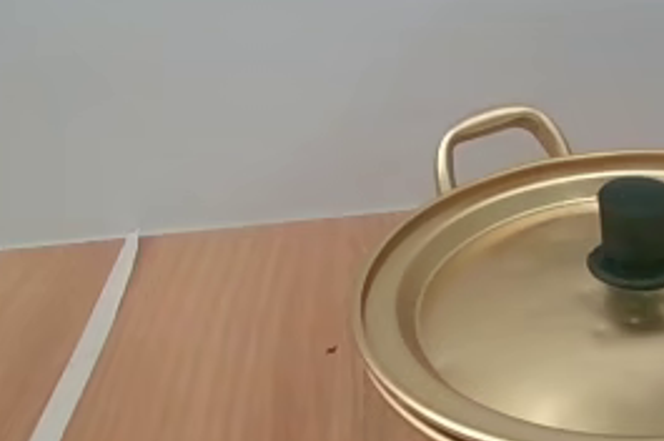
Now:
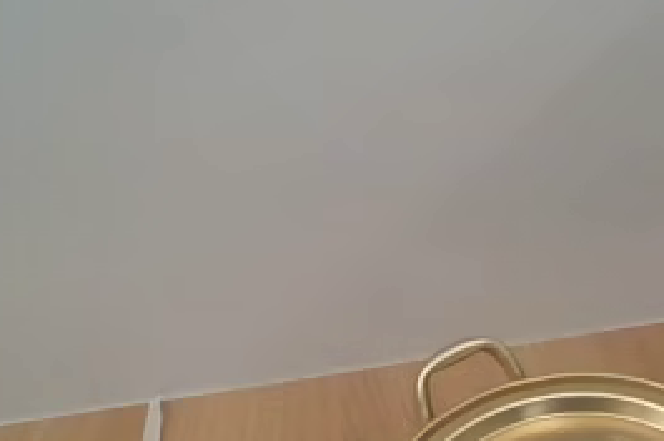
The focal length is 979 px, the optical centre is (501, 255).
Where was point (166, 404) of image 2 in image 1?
[145, 239]
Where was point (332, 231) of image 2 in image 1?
[349, 21]
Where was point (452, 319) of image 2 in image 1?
[487, 154]
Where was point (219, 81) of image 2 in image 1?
out of view
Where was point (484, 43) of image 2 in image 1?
out of view
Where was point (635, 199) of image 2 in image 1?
out of view
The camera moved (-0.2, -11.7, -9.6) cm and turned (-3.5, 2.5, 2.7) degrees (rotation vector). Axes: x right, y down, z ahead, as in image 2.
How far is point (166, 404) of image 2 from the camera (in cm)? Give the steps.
Match in image 1: (145, 239)
Lens distortion: small
Without the rotation = (145, 239) rotated by (3.5, -2.5, -2.7) degrees = (93, 196)
Disparity in y = 196 - 404 = -208 px
Pixels from centre = 196 - 255 = -59 px
Depth = (focal length · move down - pixels from centre · move ahead) / disparity = (979 · (-11.7) - (-59) · (-9.6)) / (-208) = (-11454.3 - 566.4) / (-208) = -12020.7 / (-208) = 57.8 cm
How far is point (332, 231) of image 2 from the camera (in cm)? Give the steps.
Match in image 1: (349, 21)
Lens distortion: small
Without the rotation = (349, 21) rotated by (3.5, -2.5, -2.7) degrees = (289, -37)
Disparity in y = -37 - 231 = -268 px
Pixels from centre = -37 - 255 = -292 px
Depth = (focal length · move down - pixels from centre · move ahead) / disparity = (979 · (-11.7) - (-292) · (-9.6)) / (-268) = (-11454.3 - 2803.2) / (-268) = -14257.5 / (-268) = 53.2 cm
